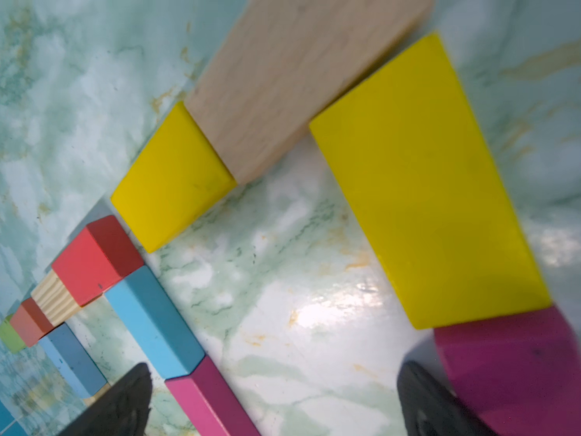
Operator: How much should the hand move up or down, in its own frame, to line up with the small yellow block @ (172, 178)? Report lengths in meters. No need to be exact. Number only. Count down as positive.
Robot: -0.06
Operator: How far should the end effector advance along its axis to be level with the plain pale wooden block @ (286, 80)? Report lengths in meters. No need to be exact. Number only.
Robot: 0.01
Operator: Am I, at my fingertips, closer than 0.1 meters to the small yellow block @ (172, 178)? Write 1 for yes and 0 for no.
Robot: 1
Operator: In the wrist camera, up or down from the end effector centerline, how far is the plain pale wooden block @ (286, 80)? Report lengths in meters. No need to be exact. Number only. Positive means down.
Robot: -0.09
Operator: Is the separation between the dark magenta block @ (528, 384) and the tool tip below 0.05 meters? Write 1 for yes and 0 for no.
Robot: 0
